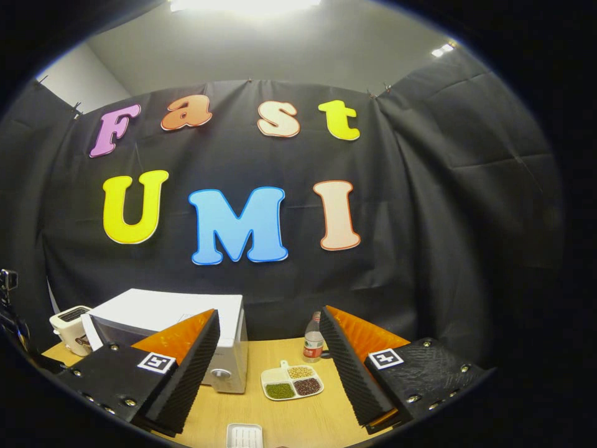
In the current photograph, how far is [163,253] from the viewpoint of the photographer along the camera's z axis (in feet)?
1.897

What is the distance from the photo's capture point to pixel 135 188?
1.752ft

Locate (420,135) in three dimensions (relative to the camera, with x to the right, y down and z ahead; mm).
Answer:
(560, -432, 668)

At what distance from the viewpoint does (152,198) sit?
21.94 inches

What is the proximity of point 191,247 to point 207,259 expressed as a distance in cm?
7.5

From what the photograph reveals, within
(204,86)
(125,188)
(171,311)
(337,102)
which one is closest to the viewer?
(171,311)

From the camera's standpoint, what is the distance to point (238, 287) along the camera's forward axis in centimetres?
65.6

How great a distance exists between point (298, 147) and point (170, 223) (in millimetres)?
594

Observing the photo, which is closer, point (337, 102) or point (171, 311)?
point (171, 311)

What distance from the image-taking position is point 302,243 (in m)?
0.727

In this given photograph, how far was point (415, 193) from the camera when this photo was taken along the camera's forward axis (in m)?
0.723

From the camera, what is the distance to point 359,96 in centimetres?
84.4

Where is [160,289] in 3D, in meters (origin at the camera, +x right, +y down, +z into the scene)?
(-0.501, 0.279, 0.563)

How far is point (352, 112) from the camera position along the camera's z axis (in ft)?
2.680

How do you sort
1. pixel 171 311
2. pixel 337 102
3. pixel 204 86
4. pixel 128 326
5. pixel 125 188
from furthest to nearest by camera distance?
pixel 337 102 > pixel 204 86 > pixel 125 188 > pixel 171 311 > pixel 128 326

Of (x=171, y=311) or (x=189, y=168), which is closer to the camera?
(x=171, y=311)

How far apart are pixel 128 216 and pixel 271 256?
0.568 metres

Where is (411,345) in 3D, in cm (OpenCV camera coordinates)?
(6.4, 7.0, 7.3)

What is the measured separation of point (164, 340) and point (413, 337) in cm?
91.6

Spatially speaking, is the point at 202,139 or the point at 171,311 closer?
the point at 171,311

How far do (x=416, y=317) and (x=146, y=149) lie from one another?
134.1 centimetres

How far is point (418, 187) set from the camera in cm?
71.1

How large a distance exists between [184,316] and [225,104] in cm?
90.1
